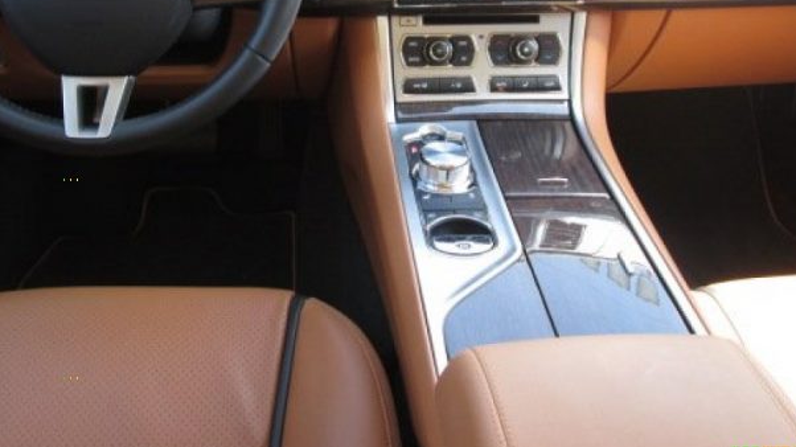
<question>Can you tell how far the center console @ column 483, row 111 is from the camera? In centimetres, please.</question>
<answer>129.5</answer>
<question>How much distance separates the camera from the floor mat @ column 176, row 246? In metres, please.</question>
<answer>1.653</answer>
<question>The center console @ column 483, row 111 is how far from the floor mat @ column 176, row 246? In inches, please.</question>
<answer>21.6</answer>
